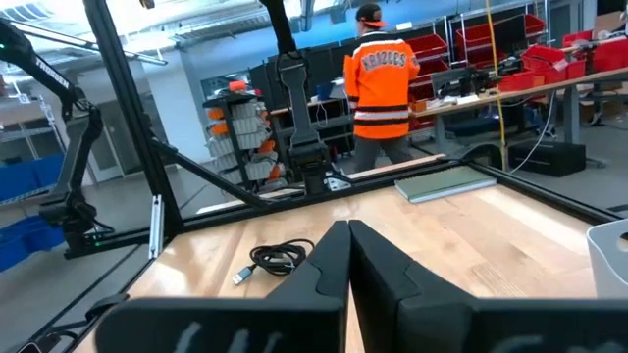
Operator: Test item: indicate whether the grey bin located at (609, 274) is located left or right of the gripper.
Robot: right
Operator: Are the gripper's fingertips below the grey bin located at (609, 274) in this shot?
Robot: no
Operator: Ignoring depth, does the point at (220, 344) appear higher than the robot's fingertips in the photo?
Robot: no
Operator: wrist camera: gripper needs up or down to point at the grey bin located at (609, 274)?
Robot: down
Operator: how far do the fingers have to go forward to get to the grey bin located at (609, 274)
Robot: 11.7 centimeters
